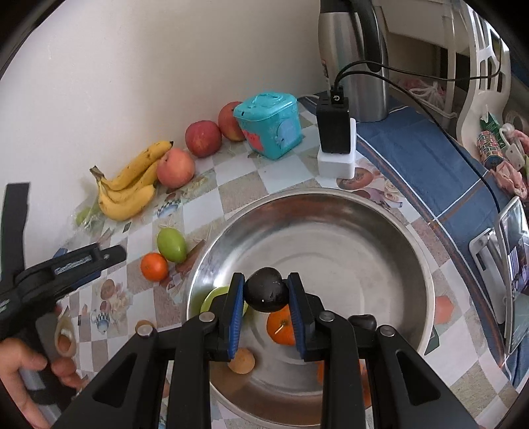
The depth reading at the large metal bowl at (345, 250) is 20 cm.
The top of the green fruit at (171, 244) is 3 cm above the work surface.
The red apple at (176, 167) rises 6 cm from the work surface.
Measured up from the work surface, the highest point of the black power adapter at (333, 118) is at 11 cm.
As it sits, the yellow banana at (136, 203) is 6 cm tall.
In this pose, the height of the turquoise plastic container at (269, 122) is 9 cm.
